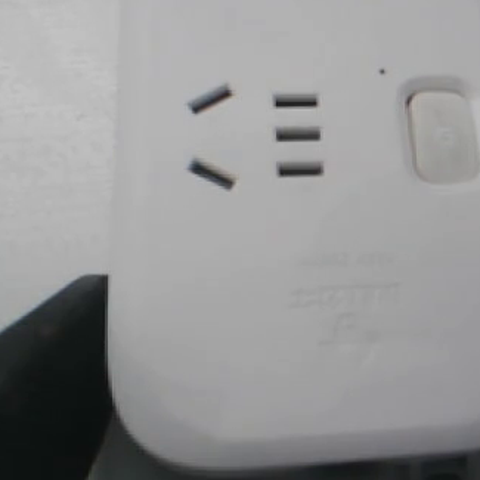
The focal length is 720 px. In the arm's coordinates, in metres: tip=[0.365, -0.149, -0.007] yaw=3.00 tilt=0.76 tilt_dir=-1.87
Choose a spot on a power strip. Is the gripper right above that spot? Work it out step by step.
Power strip: pixel (309, 287)
Going straight down, the gripper lands at: (344, 357)
Error right in the picture ≈ -0.007 m
Error up in the picture ≈ 0.009 m
Picture right, in the arm's axes = (cos(yaw), sin(yaw)) = (cos(3.00), sin(3.00)) = (-0.990, 0.141)
Picture up, in the arm's axes = (-sin(yaw), cos(yaw)) = (-0.141, -0.990)
Move = error right × picture right + error up × picture up = -0.007 × (-0.990, 0.141) + 0.009 × (-0.141, -0.990) = (0.006, -0.010) m
Target = tip + move = (0.365, -0.149) + (0.006, -0.010) = (0.371, -0.159) m
Length of the move = √(0.006² + (-0.010)²) = 0.012 m
Lined up (within 0.02 m)? 0.012 < 0.02, so yes
